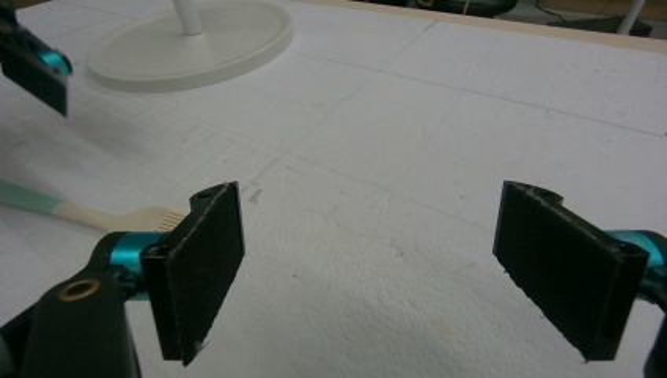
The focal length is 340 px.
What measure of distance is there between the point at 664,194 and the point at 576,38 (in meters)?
0.199

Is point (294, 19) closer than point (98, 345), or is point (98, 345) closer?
point (98, 345)

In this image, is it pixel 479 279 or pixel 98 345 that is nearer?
pixel 98 345

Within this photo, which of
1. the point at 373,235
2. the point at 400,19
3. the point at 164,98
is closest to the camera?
the point at 373,235

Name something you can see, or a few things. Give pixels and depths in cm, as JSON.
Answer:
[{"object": "brush", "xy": [95, 214], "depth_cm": 18.9}]

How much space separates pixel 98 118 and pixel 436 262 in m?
0.272

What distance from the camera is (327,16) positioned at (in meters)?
0.396

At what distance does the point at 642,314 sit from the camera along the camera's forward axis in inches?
4.99

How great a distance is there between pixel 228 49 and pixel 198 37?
0.058 meters

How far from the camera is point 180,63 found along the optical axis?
0.990 feet

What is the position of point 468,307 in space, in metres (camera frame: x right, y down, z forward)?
(0.053, 0.047, 0.134)

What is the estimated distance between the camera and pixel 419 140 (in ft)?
0.700

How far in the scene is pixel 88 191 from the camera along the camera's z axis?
0.671 ft

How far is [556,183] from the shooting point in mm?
178

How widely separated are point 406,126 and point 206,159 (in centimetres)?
13.1

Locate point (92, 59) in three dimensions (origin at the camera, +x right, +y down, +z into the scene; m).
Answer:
(-0.234, -0.126, 0.330)

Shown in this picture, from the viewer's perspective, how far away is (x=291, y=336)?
13.2 cm

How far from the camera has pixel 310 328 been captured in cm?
13.4
